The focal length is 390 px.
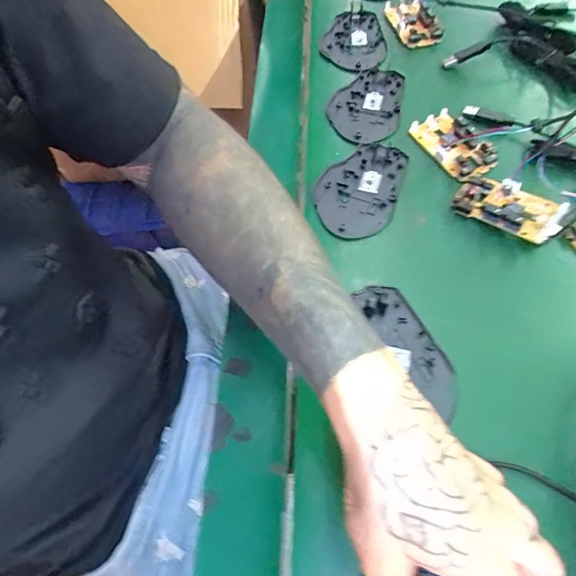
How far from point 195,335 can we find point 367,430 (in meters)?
0.262

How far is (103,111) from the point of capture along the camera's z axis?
0.721ft

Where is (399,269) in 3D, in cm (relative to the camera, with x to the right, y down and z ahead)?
(9.6, -1.6, 33.3)

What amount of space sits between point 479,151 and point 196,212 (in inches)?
10.86

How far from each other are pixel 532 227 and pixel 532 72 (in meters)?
0.243

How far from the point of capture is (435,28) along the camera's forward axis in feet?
1.505

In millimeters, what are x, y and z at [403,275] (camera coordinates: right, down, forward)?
(99, -11, 333)

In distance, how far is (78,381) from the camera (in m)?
0.269

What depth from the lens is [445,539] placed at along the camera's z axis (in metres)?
0.165

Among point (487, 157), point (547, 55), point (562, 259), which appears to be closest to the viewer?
point (562, 259)

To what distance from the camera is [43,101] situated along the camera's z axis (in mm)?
203

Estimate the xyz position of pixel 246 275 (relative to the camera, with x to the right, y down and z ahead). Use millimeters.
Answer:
(-23, -7, 216)

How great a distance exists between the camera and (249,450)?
254mm

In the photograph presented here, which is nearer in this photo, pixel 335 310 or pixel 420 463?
pixel 420 463

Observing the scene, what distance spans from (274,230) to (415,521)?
0.507ft

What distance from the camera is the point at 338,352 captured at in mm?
186

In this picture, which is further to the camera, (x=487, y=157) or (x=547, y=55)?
(x=547, y=55)

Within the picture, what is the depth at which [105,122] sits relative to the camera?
225 mm

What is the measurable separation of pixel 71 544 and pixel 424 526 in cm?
30.1

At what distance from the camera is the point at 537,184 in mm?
327

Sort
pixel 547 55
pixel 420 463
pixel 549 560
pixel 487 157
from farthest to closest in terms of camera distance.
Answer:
1. pixel 547 55
2. pixel 487 157
3. pixel 549 560
4. pixel 420 463

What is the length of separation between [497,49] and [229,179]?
39.0cm

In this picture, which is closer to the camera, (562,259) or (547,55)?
(562,259)
